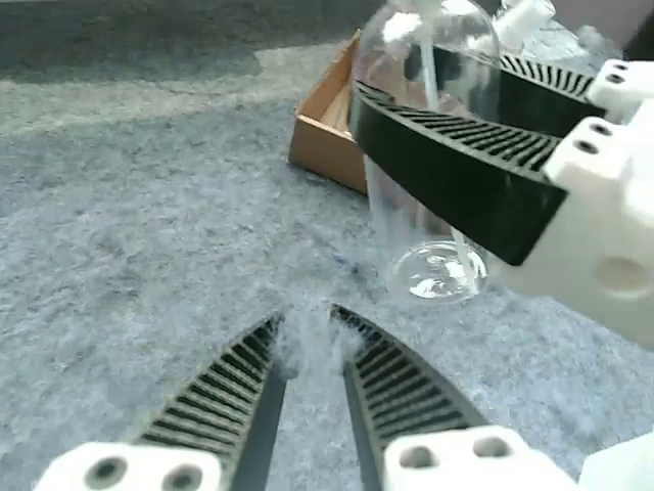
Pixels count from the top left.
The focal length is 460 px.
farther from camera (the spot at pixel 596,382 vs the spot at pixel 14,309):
the spot at pixel 596,382
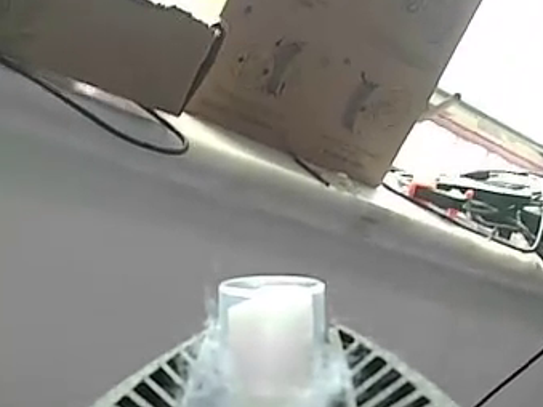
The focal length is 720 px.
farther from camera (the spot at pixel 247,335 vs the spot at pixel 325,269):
the spot at pixel 325,269
